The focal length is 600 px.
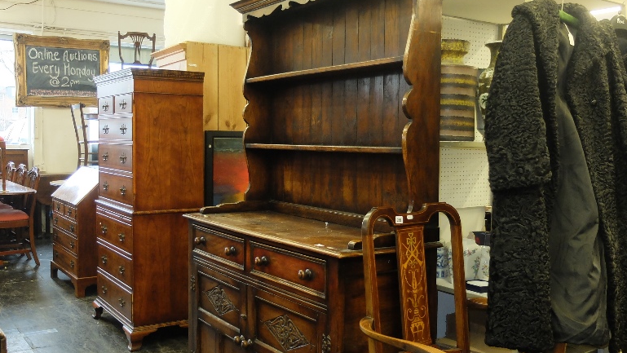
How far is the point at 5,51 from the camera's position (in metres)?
7.45

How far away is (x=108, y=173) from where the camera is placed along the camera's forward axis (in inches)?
160

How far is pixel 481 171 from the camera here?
8.55ft

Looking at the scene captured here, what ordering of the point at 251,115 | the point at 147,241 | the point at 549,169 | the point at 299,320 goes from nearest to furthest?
the point at 549,169 < the point at 299,320 < the point at 251,115 < the point at 147,241

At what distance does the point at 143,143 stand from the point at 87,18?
188 inches

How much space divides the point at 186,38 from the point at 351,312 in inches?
104

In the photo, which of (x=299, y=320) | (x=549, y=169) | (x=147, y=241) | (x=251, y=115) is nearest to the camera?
(x=549, y=169)

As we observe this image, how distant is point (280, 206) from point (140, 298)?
131cm

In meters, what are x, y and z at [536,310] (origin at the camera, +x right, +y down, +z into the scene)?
(0.66, 0.40, 1.79)

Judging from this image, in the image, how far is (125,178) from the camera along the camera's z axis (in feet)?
12.3

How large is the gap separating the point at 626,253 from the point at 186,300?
269 cm

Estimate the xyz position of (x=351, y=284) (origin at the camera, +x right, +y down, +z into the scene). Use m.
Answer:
(0.13, 0.36, 2.01)

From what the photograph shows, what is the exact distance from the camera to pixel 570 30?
2047 mm

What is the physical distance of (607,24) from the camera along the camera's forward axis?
6.79 feet

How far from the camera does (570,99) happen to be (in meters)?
1.91

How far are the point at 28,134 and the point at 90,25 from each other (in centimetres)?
161

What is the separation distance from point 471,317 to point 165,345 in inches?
86.3

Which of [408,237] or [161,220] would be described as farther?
[161,220]

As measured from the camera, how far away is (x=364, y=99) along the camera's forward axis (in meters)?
2.59

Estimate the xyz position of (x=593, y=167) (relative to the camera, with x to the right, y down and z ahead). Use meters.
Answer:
(0.87, -0.03, 1.89)

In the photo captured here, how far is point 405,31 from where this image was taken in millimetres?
2379

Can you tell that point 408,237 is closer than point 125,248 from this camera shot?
Yes

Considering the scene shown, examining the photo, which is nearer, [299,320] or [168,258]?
[299,320]
